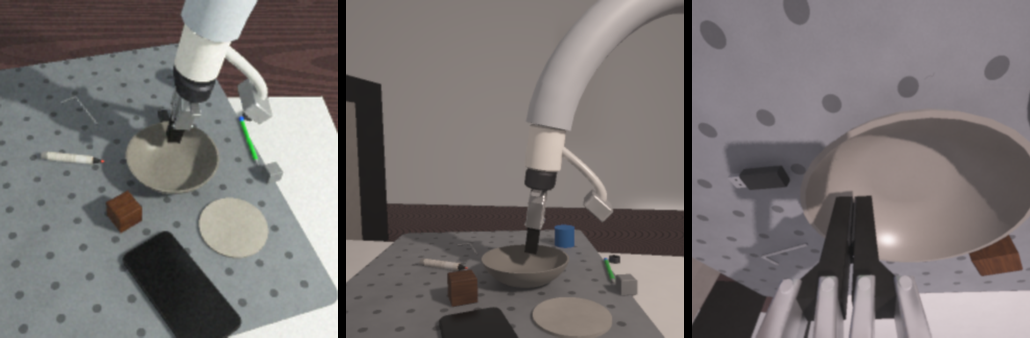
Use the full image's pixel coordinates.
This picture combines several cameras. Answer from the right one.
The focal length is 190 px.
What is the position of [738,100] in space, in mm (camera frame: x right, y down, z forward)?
(-72, -41, 117)

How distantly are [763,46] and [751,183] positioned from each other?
0.097 m

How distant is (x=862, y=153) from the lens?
0.423ft

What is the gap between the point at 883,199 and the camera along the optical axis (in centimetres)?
16.2

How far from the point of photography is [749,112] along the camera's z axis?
12.2cm

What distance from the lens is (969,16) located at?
8.2cm

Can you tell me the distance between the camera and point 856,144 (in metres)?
0.115

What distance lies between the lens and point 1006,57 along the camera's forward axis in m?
0.091

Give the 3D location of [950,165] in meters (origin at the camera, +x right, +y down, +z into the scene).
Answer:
(0.063, -0.002, 0.133)

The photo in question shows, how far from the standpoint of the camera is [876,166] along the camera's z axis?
0.139 m

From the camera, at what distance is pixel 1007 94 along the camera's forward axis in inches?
4.02

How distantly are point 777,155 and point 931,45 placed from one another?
119 mm

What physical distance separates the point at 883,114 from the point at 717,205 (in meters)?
0.182

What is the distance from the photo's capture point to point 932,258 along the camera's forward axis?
0.521 ft

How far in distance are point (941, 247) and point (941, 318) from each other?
0.425 metres

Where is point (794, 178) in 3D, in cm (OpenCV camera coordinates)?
(-5.3, 0.7, 15.9)

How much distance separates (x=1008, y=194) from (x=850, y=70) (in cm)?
12.1
